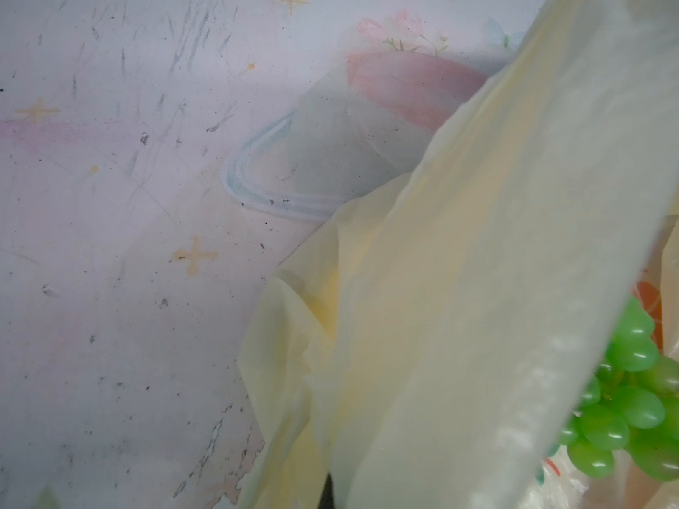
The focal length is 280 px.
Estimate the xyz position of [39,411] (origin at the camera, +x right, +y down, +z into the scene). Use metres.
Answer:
(-0.145, 0.071, 0.144)

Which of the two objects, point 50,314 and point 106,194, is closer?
point 50,314

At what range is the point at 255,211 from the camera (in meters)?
0.18

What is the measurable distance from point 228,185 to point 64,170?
94mm

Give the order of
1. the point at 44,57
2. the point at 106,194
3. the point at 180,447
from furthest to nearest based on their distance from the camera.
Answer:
the point at 44,57 > the point at 106,194 > the point at 180,447

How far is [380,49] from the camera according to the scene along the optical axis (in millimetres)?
235

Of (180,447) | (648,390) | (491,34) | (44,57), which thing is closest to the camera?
(648,390)

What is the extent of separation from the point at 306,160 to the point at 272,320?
0.334ft

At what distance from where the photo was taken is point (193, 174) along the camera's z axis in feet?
0.62

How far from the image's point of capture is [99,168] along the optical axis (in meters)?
0.18

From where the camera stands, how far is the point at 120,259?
0.17 meters

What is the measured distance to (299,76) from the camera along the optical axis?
21.9cm

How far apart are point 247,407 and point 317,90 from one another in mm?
202

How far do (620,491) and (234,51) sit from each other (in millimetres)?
343

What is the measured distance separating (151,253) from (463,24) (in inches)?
11.88

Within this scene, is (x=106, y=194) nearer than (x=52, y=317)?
No

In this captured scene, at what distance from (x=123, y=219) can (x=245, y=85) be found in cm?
11.7

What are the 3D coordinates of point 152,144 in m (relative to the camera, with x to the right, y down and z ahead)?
(-0.119, -0.065, 0.192)

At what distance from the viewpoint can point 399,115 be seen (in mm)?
217

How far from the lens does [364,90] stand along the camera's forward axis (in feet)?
0.72

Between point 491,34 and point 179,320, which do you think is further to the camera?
point 491,34

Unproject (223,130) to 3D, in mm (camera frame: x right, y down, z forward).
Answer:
(-77, -77, 200)

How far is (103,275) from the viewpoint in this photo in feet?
0.54
